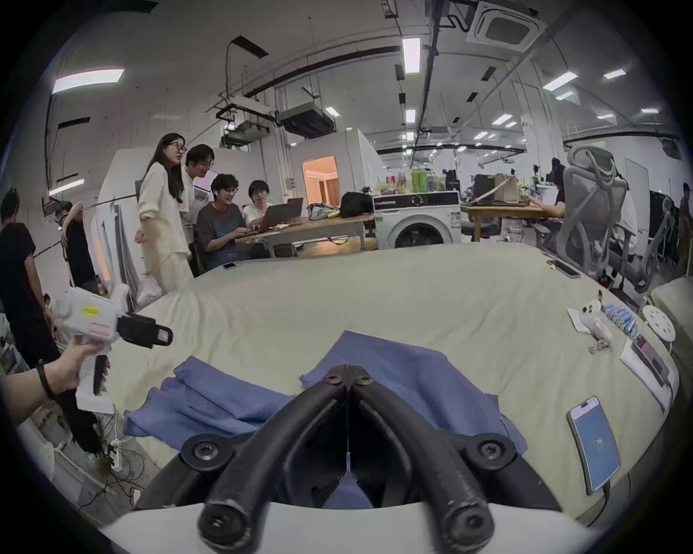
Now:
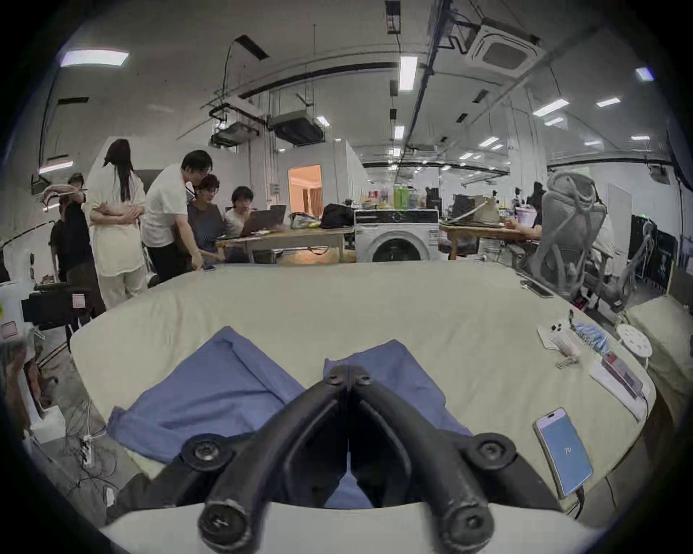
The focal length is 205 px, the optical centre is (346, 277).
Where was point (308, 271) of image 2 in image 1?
[327, 263]
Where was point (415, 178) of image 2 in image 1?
[432, 161]
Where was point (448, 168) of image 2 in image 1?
[464, 149]
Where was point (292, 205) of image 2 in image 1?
[309, 197]
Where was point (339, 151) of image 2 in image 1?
[352, 140]
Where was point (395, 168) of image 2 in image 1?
[410, 152]
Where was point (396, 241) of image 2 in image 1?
[417, 226]
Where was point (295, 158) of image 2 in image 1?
[307, 151]
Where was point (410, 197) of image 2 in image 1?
[429, 179]
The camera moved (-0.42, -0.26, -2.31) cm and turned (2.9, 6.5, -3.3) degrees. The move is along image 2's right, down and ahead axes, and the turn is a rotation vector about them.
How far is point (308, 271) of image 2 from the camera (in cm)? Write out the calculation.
In image 1: (327, 263)
Lens distortion: small
With the camera's turn undone = (327, 263) rotated by (-2.9, -6.5, 3.3) degrees = (304, 271)
Parallax in x = 304 - 308 = -4 px, too small to triangulate
Depth: about 101.9 cm
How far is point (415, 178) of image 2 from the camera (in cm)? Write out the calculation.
In image 1: (432, 161)
Lens distortion: too large to triangulate
Depth: about 728.4 cm
